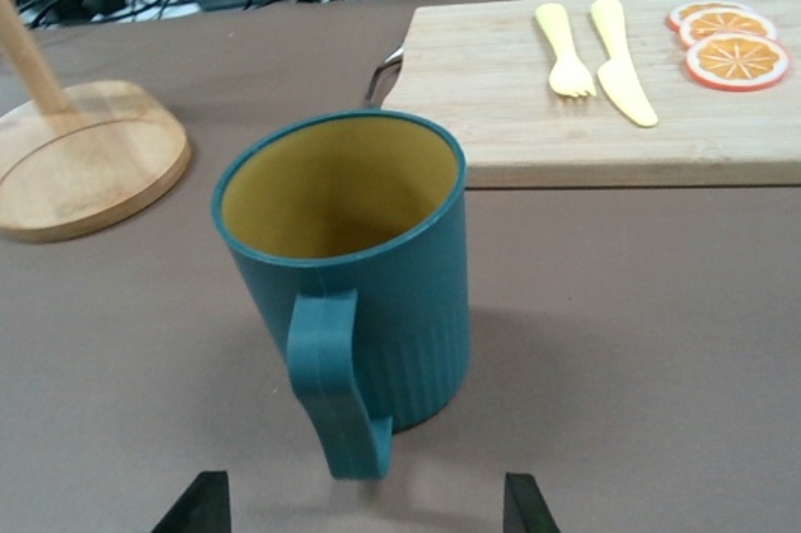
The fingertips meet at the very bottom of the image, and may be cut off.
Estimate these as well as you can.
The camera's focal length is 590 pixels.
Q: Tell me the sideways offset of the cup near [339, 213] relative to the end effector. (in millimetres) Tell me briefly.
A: My estimate is 17 millimetres to the left.
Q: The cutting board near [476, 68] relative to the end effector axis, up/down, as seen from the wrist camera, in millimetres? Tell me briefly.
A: That's 197 millimetres up, gripper frame.
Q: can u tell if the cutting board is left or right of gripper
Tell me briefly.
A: That's right.
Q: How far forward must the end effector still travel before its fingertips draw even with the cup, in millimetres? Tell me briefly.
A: Looks like 94 millimetres.
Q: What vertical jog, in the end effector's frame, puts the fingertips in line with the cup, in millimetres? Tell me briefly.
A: Move 89 millimetres up.
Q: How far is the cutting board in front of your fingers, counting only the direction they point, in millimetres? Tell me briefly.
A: Roughly 259 millimetres.
